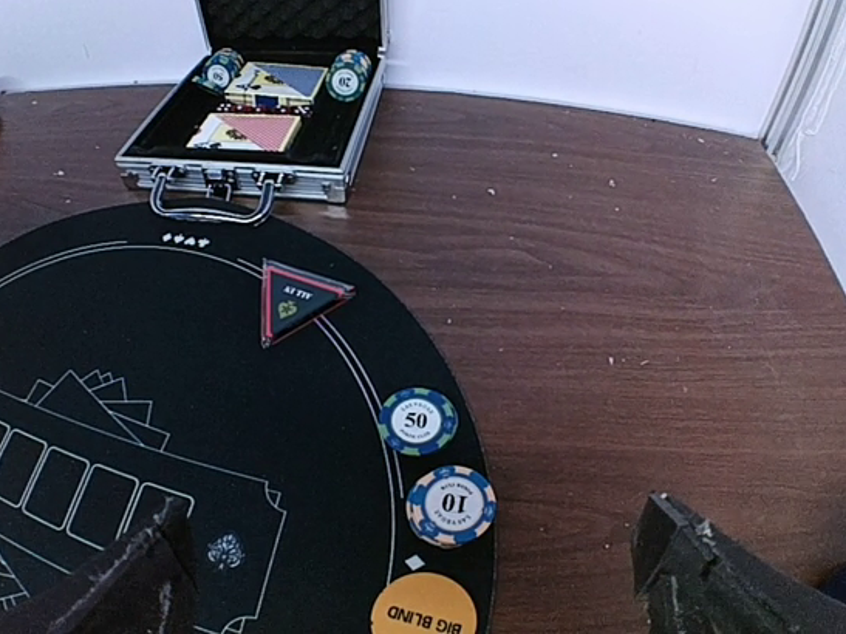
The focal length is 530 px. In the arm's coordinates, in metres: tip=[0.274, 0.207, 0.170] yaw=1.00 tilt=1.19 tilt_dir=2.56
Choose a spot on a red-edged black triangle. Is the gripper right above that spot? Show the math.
Red-edged black triangle: at (299, 297)
Where the gripper would land: (414, 613)
Error right in the picture: about -0.073 m
Error up in the picture: about 0.190 m
Picture right, in the arm's axes = (cos(yaw), sin(yaw)) = (cos(1.00), sin(1.00)) = (0.540, 0.841)
Picture up, in the arm's axes = (-sin(yaw), cos(yaw)) = (-0.841, 0.540)
Move = error right * picture right + error up * picture up = -0.073 * (0.540, 0.841) + 0.190 * (-0.841, 0.540) = (-0.199, 0.041) m
Target = tip + move = (0.274, 0.207) + (-0.199, 0.041) = (0.075, 0.248) m
Length of the move = sqrt((-0.199)^2 + 0.041^2) = 0.203 m
Lined up (within 0.02 m)? 0.203 >= 0.02, so no
